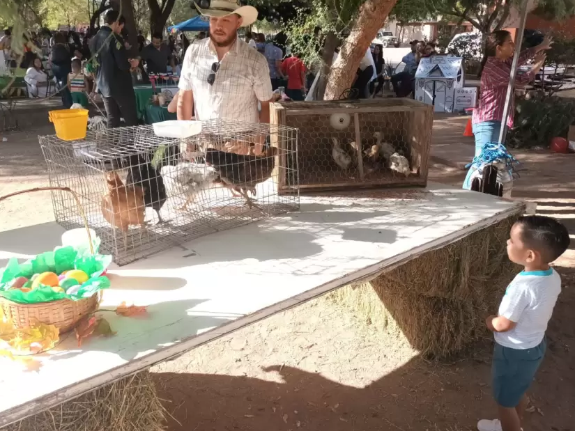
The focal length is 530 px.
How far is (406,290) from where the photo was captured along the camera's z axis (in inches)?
113

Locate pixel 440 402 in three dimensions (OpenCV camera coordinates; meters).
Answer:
(0.76, 0.93, 2.63)

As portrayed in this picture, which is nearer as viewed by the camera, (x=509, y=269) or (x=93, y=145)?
(x=93, y=145)

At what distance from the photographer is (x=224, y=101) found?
2839mm

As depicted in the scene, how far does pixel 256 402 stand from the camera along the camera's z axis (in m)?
2.69

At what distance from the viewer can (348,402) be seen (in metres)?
2.66

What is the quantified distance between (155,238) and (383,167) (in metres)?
1.38

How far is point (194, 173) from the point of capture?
2.23 m

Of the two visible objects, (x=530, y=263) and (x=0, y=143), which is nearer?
(x=530, y=263)

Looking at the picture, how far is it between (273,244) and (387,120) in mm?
1230

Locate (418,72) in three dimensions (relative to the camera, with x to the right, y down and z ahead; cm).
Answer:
(250, -272, 1000)

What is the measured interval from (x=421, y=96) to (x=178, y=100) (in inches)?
314

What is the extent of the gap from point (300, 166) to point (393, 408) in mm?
1350

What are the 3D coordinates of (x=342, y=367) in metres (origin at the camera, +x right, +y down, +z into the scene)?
(0.31, 0.85, 2.95)

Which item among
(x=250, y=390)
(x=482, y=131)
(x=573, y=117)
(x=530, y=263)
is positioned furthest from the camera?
(x=573, y=117)

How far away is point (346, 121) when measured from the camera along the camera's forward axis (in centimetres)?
279

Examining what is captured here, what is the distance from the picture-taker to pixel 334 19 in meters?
3.72

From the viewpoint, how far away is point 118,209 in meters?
1.91

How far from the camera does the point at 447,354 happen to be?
9.70 feet

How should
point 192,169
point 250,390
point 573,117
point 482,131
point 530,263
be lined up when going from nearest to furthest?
point 530,263
point 192,169
point 250,390
point 482,131
point 573,117

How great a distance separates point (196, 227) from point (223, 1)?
127 centimetres

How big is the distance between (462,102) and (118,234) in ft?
30.3
